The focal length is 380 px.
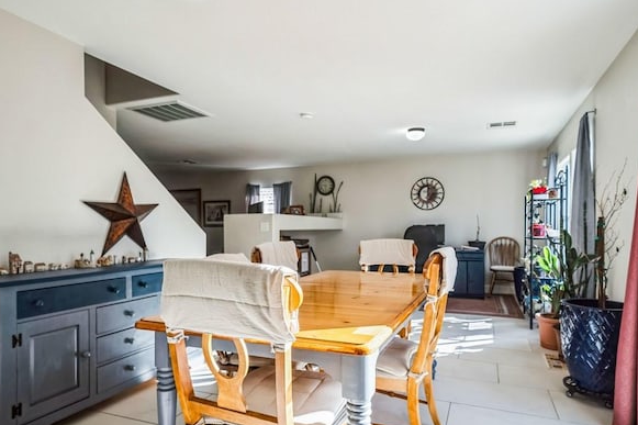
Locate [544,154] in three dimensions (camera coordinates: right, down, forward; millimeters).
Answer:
(3577, -925, 6104)

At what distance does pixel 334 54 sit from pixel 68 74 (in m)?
1.78

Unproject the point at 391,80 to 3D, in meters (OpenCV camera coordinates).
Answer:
(0.58, -1.05, 3.06)

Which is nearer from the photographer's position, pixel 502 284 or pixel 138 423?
pixel 138 423

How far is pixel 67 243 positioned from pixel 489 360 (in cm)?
329

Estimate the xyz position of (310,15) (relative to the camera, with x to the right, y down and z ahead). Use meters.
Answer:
(-0.05, -1.08, 2.11)

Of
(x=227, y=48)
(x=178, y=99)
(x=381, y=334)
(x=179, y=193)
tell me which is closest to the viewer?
(x=381, y=334)

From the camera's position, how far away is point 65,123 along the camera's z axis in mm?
2520

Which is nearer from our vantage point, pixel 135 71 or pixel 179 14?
pixel 179 14

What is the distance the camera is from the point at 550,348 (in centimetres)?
342

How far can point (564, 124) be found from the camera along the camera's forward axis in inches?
177

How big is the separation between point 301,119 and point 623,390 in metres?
3.43

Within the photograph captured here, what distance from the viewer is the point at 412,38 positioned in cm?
237

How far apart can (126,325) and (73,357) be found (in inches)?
15.4

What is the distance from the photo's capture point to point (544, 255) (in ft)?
11.7

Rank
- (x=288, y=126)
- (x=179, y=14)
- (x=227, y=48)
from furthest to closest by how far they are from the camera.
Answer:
(x=288, y=126), (x=227, y=48), (x=179, y=14)

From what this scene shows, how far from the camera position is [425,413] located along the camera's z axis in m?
2.31

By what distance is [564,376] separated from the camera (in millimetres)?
2828

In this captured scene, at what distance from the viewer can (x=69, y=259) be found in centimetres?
253

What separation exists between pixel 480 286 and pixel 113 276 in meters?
5.18

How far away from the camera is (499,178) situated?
638 centimetres

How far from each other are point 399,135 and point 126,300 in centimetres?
374

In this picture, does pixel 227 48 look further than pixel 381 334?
Yes
